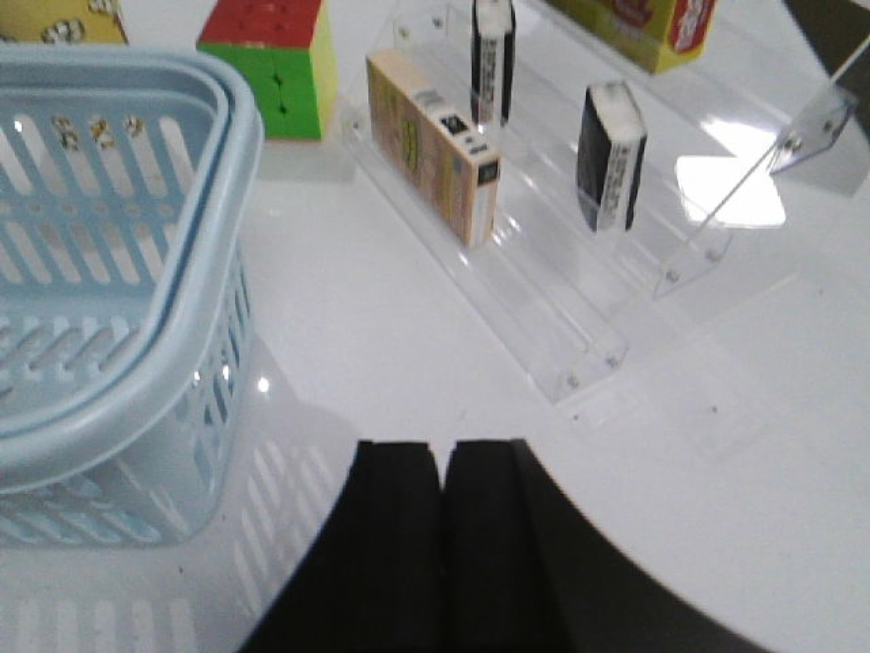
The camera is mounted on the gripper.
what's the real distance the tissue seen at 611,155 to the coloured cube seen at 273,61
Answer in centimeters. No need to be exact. Approx. 29 centimeters
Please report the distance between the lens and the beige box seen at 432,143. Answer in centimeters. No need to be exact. Approx. 47 centimeters
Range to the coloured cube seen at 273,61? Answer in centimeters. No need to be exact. Approx. 52 centimeters
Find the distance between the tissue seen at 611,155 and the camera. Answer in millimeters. Approx. 366 millimeters
